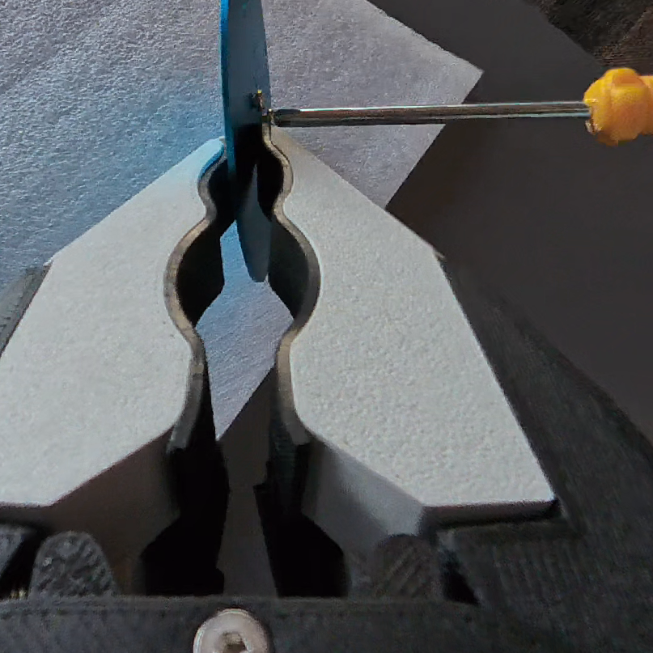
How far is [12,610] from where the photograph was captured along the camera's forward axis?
5.6 cm

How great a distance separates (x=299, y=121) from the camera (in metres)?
0.147

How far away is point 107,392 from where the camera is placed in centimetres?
7.7

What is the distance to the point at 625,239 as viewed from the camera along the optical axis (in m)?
0.210

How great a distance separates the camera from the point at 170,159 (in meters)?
0.176

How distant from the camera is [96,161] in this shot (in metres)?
0.170

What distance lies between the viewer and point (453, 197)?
19.9 centimetres
